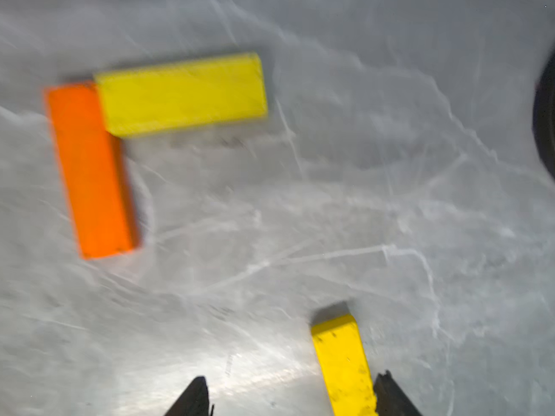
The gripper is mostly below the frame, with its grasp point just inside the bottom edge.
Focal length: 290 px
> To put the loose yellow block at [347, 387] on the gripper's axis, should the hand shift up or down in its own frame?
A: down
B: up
A: down
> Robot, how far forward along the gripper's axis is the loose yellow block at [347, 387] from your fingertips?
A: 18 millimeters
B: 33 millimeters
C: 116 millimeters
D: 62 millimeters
D: 62 millimeters
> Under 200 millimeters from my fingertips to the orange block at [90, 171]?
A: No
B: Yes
B: Yes
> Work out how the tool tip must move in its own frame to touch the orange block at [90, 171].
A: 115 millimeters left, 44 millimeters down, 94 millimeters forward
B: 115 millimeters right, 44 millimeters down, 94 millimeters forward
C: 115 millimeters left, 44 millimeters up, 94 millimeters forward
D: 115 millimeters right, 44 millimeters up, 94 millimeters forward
C: 115 millimeters left, 44 millimeters up, 94 millimeters forward
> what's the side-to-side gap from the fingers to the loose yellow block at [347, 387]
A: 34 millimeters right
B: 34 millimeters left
A: 34 millimeters right
